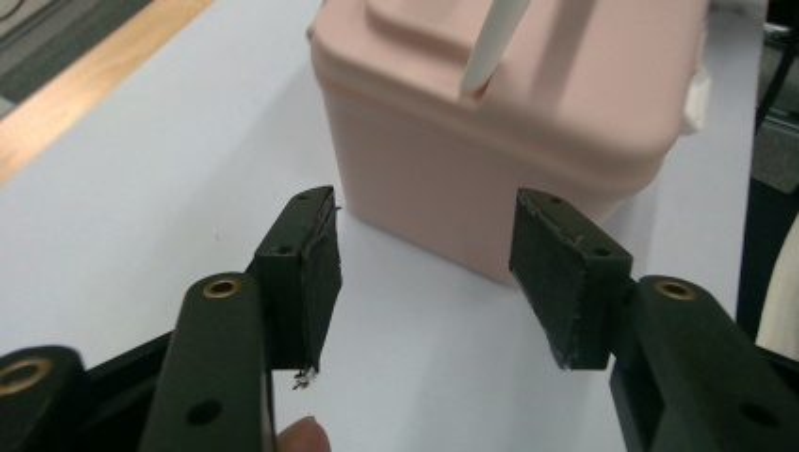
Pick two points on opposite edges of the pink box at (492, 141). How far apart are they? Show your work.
Actual span ≈ 15.0 cm
Opposite edges: (334, 141), (673, 141)
Span in pixels = 673 - 334 = 339 px
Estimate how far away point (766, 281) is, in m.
0.383
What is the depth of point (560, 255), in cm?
8.5
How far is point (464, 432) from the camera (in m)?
0.233
